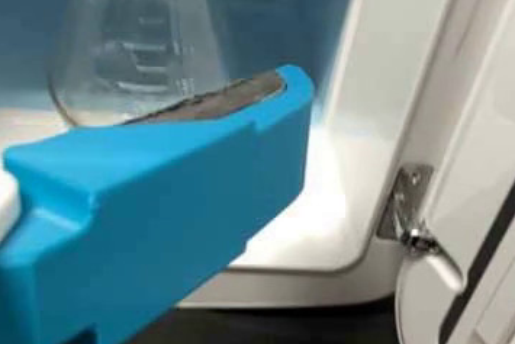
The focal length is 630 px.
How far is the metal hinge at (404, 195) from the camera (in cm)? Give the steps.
Actual size ~ 2.8 cm
Edge pixels: (402, 166), (410, 251)
Size in pixels = sqrt((410 - 402)**2 + (251 - 166)**2) = 85 px
Distance = focal length * actual size / size in pixels = 630 * 2.8 / 85 = 20.8 cm
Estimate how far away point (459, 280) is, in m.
0.197
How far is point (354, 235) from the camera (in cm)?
23.4
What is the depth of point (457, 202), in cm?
19.1
